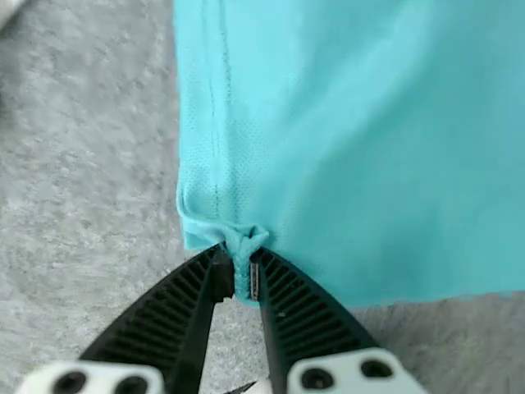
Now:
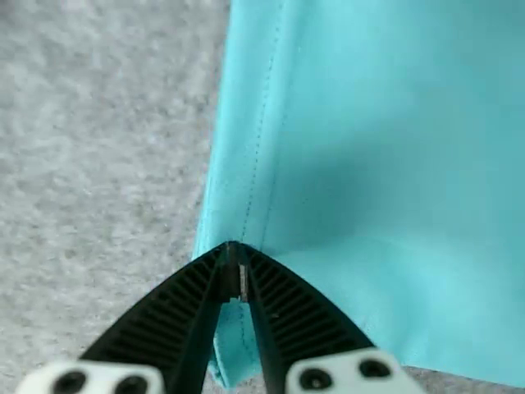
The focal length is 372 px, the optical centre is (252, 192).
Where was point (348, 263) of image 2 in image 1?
[315, 191]
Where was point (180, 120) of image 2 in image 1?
[150, 89]
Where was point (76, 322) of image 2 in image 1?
[102, 295]
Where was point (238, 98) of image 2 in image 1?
[189, 61]
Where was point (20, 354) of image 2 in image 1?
[59, 337]
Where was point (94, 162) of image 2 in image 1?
[94, 138]
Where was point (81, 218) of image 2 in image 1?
[91, 190]
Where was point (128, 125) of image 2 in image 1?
[113, 101]
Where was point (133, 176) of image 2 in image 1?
[124, 145]
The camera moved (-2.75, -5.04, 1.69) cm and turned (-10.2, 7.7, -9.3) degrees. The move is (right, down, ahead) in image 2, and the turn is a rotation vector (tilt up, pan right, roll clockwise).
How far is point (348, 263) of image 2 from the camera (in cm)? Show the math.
In image 1: (315, 191)
Lens distortion: small
Without the rotation = (315, 191) rotated by (10.2, -7.7, 9.3) degrees = (270, 131)
Shift in y = 131 − 263 = -132 px
Pixels from centre = 131 − 192 = -61 px
Depth = (focal length × move down − pixels from centre × move ahead) ÷ shift = (372 × (-5.04) − (-61) × 1.69) ÷ (-132) = (-1874.88 − (-103.09)) ÷ (-132) = -1771.79 ÷ (-132) = 13.4 cm
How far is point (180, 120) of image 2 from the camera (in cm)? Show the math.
In image 1: (150, 89)
Lens distortion: small
Without the rotation = (150, 89) rotated by (10.2, -7.7, 9.3) degrees = (110, -16)
Shift in y = -16 − 120 = -136 px
Pixels from centre = -16 − 192 = -208 px
Depth = (focal length × move down − pixels from centre × move ahead) ÷ shift = (372 × (-5.04) − (-208) × 1.69) ÷ (-136) = (-1874.88 − (-351.52)) ÷ (-136) = -1523.36 ÷ (-136) = 11.2 cm
